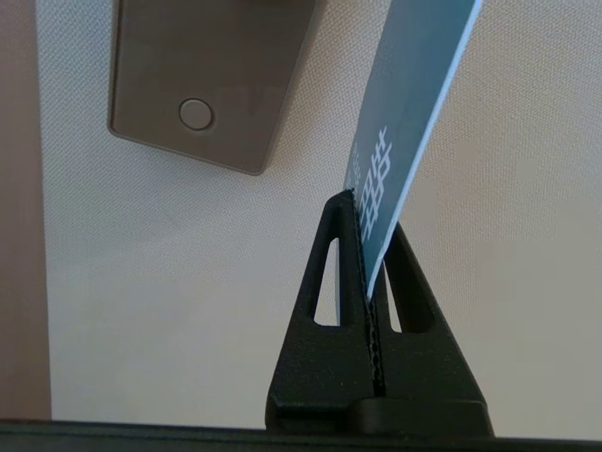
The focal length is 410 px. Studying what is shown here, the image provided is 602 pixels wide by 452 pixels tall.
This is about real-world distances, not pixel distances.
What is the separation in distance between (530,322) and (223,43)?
25.5 cm

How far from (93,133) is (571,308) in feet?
0.994

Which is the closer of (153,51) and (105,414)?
(153,51)

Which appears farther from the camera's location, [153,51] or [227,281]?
[227,281]

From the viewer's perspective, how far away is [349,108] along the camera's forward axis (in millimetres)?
191

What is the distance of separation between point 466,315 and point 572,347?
89 millimetres

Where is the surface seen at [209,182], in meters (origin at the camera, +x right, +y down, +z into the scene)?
(-0.049, -0.023, 0.217)

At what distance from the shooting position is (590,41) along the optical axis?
0.165 metres

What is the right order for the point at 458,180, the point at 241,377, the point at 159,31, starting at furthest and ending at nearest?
the point at 241,377, the point at 458,180, the point at 159,31

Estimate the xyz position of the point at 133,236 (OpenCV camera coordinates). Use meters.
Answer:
(-0.099, 0.006, 0.242)

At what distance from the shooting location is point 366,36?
17.2 centimetres

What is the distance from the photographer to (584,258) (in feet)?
0.767

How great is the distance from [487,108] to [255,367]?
23.8 cm

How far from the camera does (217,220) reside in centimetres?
23.2

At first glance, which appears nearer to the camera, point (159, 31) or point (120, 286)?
point (159, 31)

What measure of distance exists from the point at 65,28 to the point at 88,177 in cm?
7.3

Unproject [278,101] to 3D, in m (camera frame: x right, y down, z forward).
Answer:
(-0.010, -0.053, 0.173)

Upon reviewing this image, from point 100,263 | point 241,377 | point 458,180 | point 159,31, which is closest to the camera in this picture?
point 159,31

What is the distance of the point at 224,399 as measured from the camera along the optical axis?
1.117 feet

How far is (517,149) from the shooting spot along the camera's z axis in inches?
7.71

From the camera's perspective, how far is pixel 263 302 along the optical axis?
26.8 cm

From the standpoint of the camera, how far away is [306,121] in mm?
196

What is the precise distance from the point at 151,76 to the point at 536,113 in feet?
0.567
